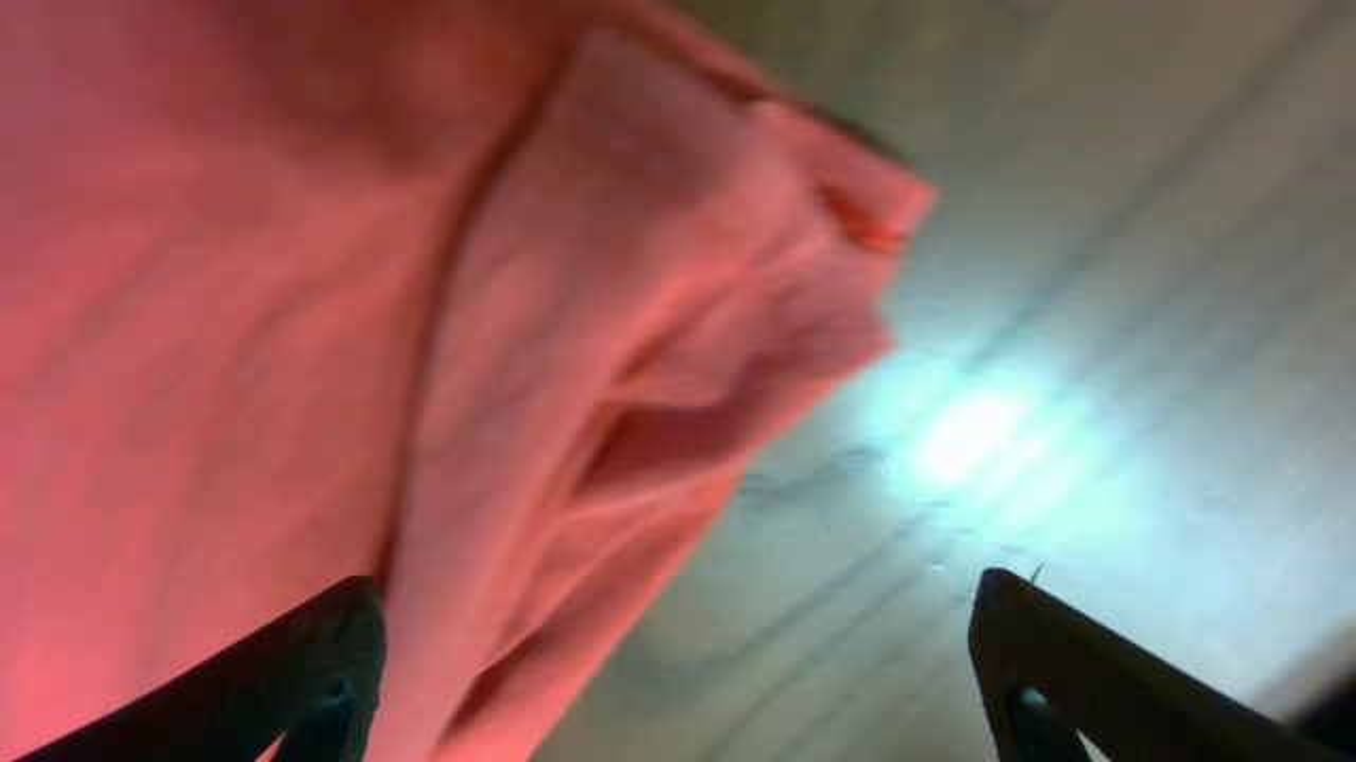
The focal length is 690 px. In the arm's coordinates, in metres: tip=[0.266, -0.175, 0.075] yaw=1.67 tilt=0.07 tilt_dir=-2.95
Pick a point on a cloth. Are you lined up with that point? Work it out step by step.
Cloth: at (450, 252)
Going straight down, the gripper lands at: (675, 395)
Gap right in the image: about -0.055 m
Gap up in the image: about 0.037 m
Image right, in the arm's axes = (cos(yaw), sin(yaw)) = (cos(1.67), sin(1.67)) = (-0.099, 0.995)
Image up, in the arm's axes = (-sin(yaw), cos(yaw)) = (-0.995, -0.099)
Move = gap right * image right + gap up * image up = -0.055 * (-0.099, 0.995) + 0.037 * (-0.995, -0.099) = (-0.031, -0.058) m
Goal = tip + move = (0.266, -0.175) + (-0.031, -0.058) = (0.235, -0.233) m
Distance to move = sqrt((-0.031)^2 + (-0.058)^2) = 0.066 m
Lined up (within 0.02 m)? 0.066 >= 0.02, so no
